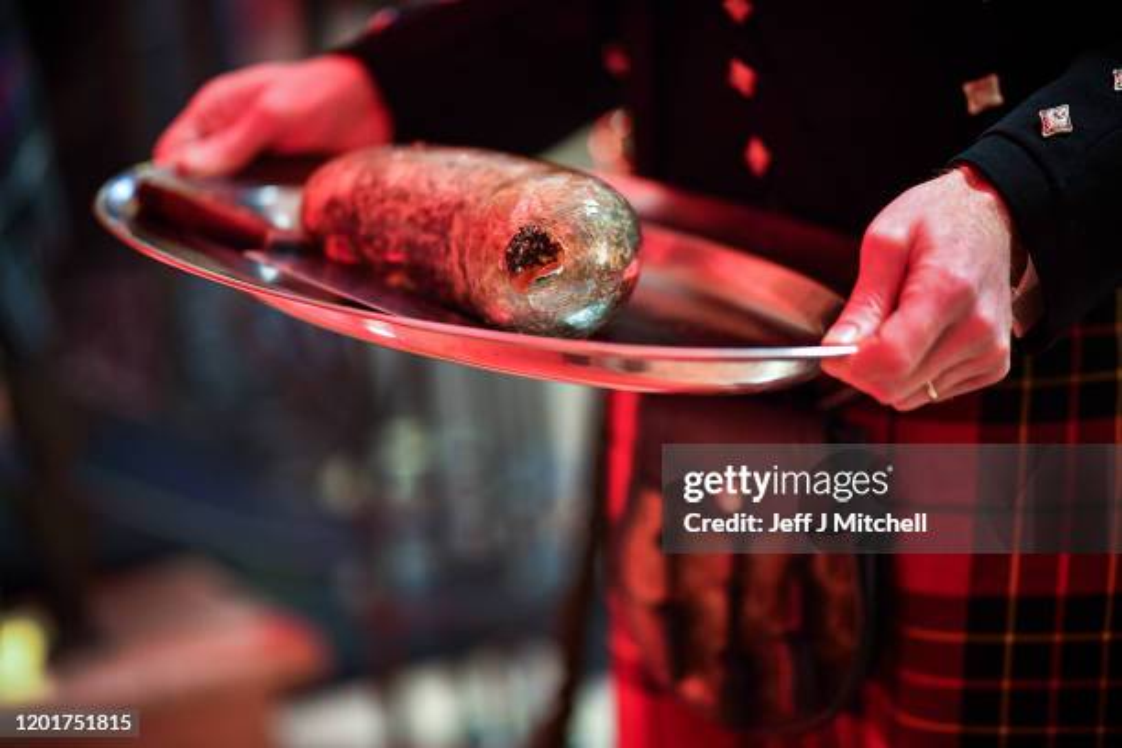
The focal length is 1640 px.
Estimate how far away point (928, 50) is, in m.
0.880
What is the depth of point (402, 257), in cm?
91.5
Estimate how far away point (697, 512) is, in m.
0.919
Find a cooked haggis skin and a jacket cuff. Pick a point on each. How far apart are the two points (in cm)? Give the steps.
Cooked haggis skin: at (479, 233), depth ≈ 84.6 cm
Jacket cuff: at (1027, 219), depth ≈ 78.7 cm
Gap across the image ≈ 26.6 cm
Depth gap = 84.6 - 78.7 = 5.9 cm
Total distance = sqrt(gap across the image^2 + depth gap^2) = sqrt(26.6^2 + 5.9^2) = 27.2 cm
